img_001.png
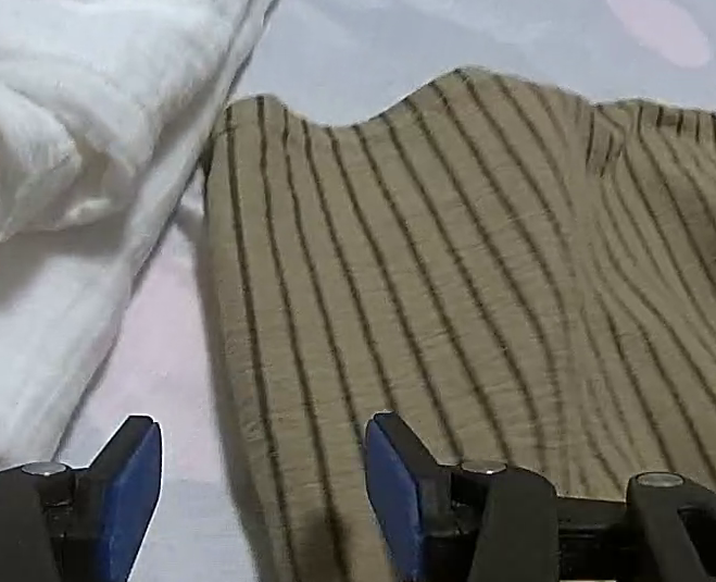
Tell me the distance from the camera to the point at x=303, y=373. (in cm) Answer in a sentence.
In camera coordinates, the point at x=303, y=373 has a depth of 21.8cm.
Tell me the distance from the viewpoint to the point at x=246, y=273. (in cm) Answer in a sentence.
The range from the camera to the point at x=246, y=273 is 23.7cm.
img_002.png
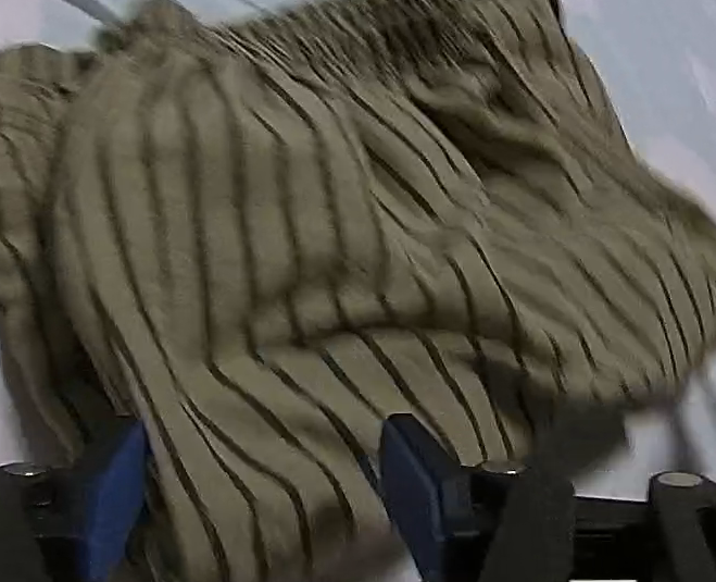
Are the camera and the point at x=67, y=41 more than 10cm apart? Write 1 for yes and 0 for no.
1
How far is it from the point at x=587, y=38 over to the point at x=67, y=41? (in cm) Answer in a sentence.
A string stretched from the point at x=587, y=38 to the point at x=67, y=41 would measure 35.7cm.
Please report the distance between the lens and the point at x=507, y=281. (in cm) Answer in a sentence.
The distance from the camera to the point at x=507, y=281 is 22.7cm.
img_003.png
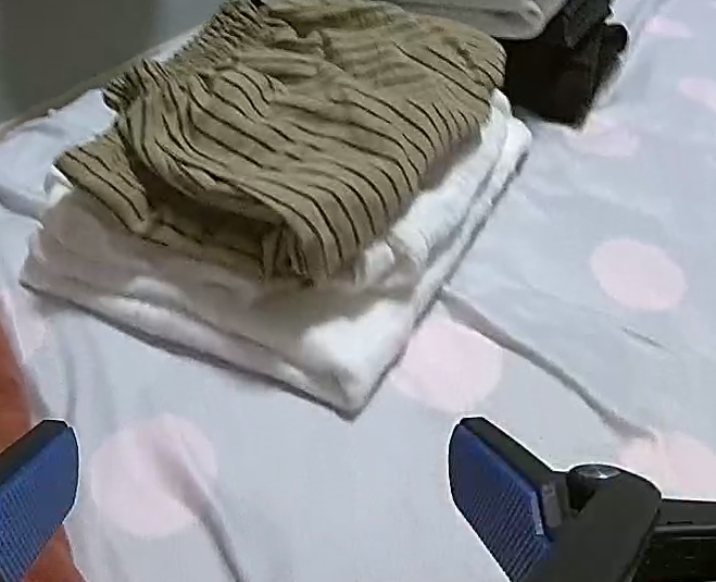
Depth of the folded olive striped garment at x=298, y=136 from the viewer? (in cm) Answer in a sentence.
The distance from the camera to the folded olive striped garment at x=298, y=136 comes out to 45.5cm.
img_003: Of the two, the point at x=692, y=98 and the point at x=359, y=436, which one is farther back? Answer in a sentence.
Of the point at x=692, y=98 and the point at x=359, y=436, the one with the larger depth is the point at x=692, y=98.
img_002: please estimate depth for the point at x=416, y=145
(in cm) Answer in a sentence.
The distance from the camera to the point at x=416, y=145 comes out to 25.7cm.
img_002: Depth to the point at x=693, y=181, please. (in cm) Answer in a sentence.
Along the camera's viewing axis, the point at x=693, y=181 is 46.7cm out.
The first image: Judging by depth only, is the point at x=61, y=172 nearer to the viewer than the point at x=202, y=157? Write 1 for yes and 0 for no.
1
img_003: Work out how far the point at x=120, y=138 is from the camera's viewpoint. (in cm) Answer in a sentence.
Along the camera's viewing axis, the point at x=120, y=138 is 48.0cm out.
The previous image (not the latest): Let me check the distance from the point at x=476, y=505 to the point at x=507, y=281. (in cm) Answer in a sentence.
Measured in 3D, the distance from the point at x=476, y=505 to the point at x=507, y=281 is 12.8cm.
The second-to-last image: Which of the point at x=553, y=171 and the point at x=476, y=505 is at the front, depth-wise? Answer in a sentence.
Checking the point at x=553, y=171 against the point at x=476, y=505, the one with less depth is the point at x=476, y=505.
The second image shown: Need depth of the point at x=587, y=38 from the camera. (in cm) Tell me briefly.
The point at x=587, y=38 sits 51.1cm from the camera.
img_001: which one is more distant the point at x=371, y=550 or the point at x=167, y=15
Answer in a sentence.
Of the point at x=371, y=550 and the point at x=167, y=15, the one farther from the camera is the point at x=167, y=15.
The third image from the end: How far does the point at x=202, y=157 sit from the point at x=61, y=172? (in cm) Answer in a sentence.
Going straight from the point at x=61, y=172 to the point at x=202, y=157 covers 8.9cm.
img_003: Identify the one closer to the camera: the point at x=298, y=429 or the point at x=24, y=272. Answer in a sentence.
Checking the point at x=298, y=429 against the point at x=24, y=272, the one with less depth is the point at x=298, y=429.
